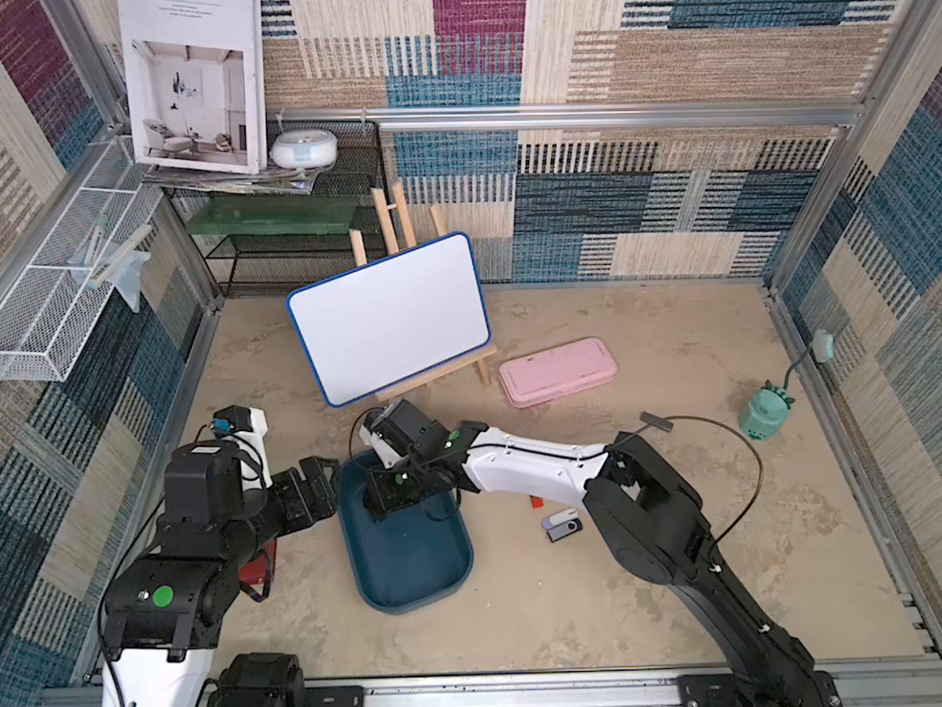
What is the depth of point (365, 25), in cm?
85.7
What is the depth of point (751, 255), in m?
1.225
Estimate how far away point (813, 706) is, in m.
0.748
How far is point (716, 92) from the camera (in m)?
0.954
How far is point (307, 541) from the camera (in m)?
0.898
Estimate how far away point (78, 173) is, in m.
0.845
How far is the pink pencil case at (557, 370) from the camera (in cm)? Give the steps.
Real span: about 21.4 cm
Opposite edges: (502, 387), (612, 354)
Span in the image = sqrt((612 - 502)^2 + (387 - 354)^2) = 115 px
Focal length: about 590 px
Depth = focal length * real span / span in the image = 590 * 21.4 / 115 = 109.8 cm
